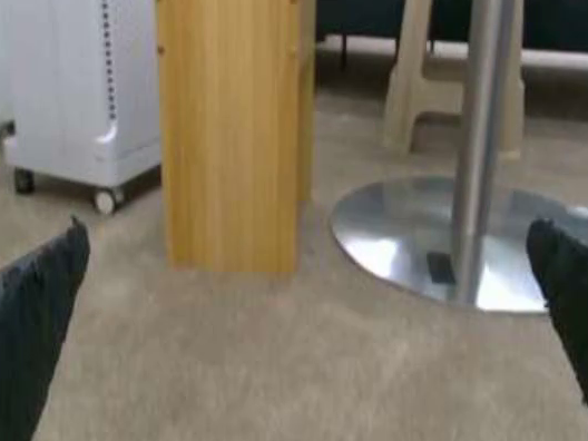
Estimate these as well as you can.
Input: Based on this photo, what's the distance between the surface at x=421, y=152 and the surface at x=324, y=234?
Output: Roughly 0.63 meters in a straight line.
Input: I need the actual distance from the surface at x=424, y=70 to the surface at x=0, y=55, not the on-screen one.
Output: Around 1.29 meters, point to point.
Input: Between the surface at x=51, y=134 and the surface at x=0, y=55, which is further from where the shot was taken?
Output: The surface at x=0, y=55 lies farther out.
